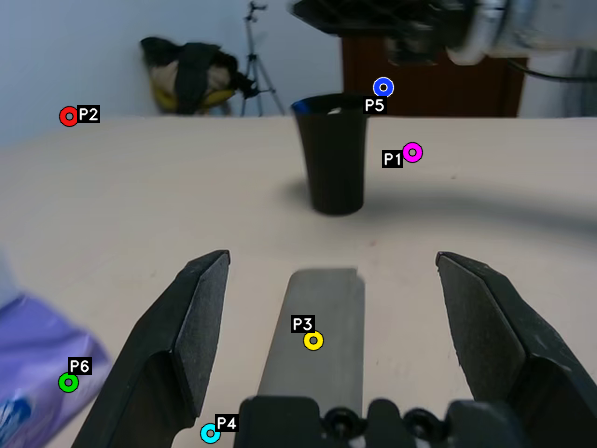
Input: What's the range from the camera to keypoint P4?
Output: 8.2 in
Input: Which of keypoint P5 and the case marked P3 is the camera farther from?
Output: Keypoint P5
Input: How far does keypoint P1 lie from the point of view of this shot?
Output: 20.5 in
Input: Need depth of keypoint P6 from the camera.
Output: 8.4 in
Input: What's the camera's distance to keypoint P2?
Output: 53.4 in
